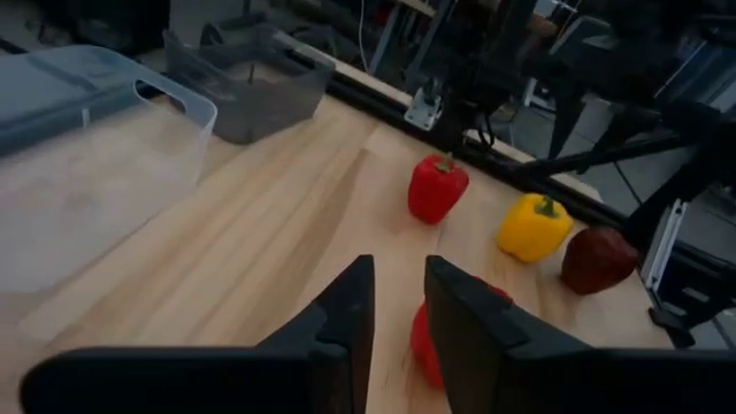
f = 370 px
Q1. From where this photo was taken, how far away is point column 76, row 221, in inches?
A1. Looks like 11.4 in.

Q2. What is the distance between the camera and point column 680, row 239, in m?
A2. Point column 680, row 239 sits about 0.693 m away.

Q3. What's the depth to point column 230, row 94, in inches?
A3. I'd estimate 15.8 in.

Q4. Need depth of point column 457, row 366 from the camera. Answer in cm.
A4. About 7.9 cm.

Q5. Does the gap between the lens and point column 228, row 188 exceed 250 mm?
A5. Yes

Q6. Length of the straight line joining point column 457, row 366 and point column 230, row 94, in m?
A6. Around 0.396 m, point to point.

